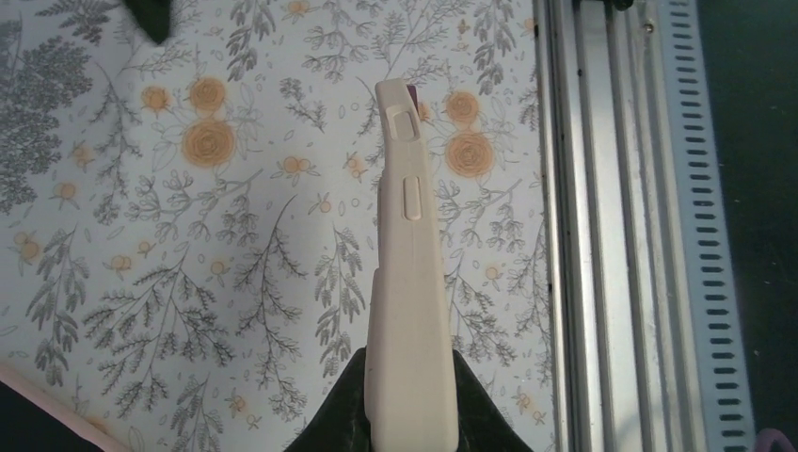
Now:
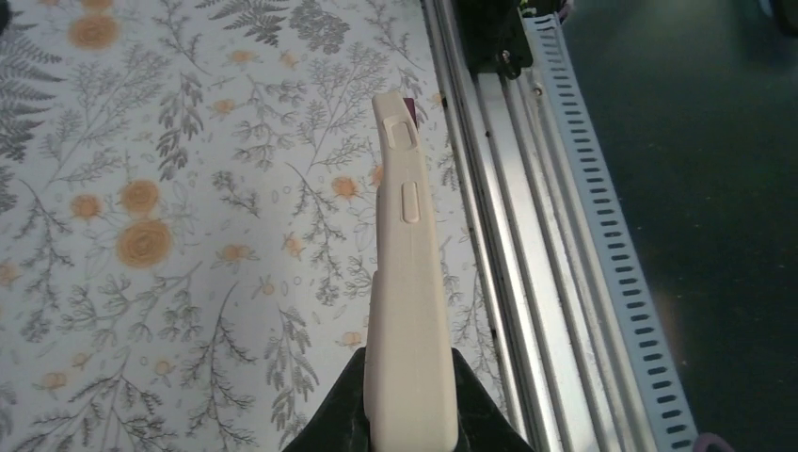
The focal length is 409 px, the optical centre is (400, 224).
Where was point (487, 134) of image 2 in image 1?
[579, 72]
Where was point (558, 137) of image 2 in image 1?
[661, 86]
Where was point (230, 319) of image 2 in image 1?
[284, 231]
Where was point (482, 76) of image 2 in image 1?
[585, 4]
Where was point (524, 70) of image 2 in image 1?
[637, 1]
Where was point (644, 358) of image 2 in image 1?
[711, 340]
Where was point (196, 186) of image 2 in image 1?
[263, 91]
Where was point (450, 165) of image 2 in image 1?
[532, 102]
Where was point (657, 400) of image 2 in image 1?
[715, 385]
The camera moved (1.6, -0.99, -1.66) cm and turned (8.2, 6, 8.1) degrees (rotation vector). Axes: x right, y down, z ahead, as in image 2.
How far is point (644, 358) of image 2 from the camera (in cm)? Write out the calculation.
In image 1: (711, 340)
Lens distortion: small
With the camera's turn undone = (711, 340) rotated by (-8.2, -6, -8.1) degrees = (676, 353)
Parallax in x = 676 - 644 = 32 px
Pixels from centre = 676 - 400 = 276 px
Depth = (focal length * move right - pixels from centre * move ahead) / parallax = (409 * 1.6 - 276 * (-1.66)) / 32 = (654.4 - (-458.16)) / 32 = 1112.56 / 32 = 34.8 cm
